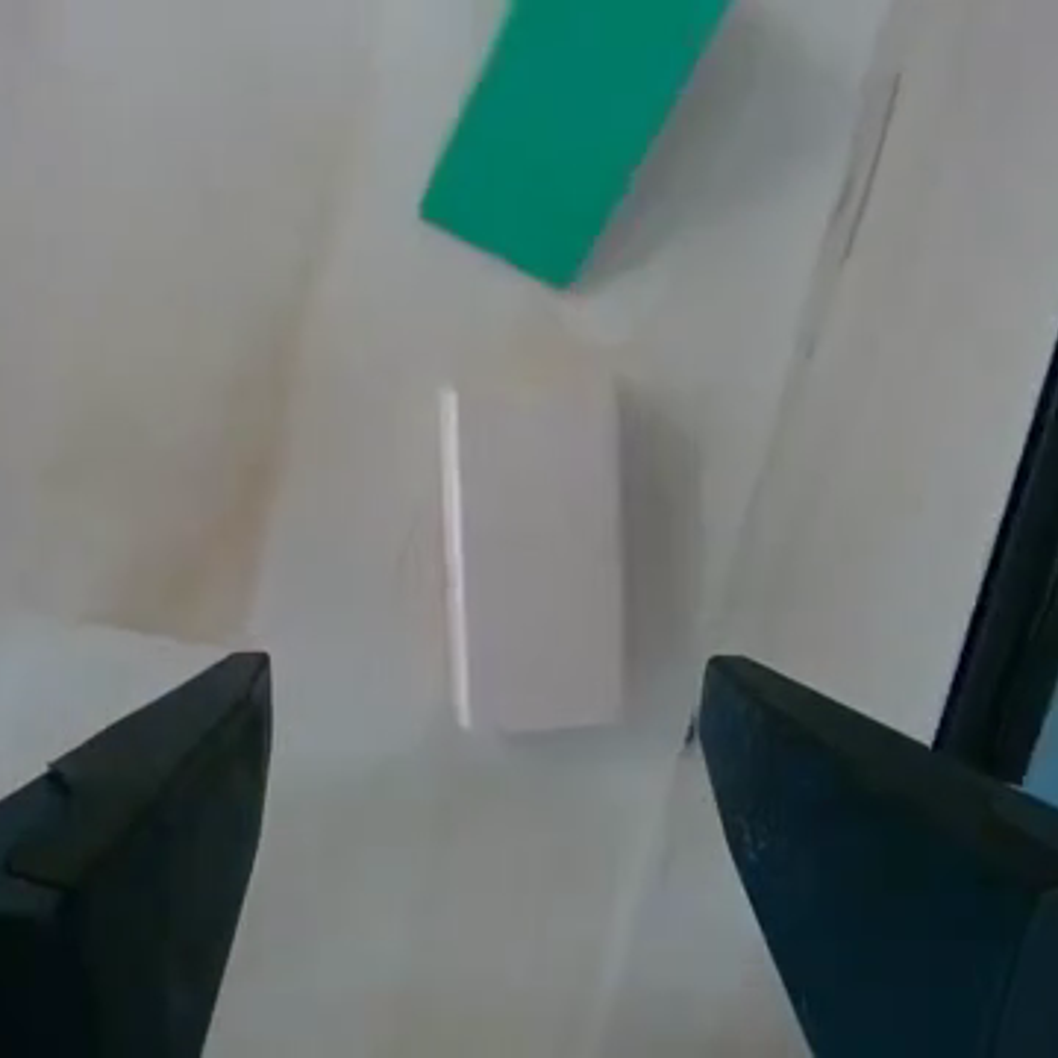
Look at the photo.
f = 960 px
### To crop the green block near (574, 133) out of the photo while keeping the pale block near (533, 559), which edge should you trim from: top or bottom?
top

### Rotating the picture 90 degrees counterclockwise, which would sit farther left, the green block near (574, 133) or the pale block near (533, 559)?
the green block

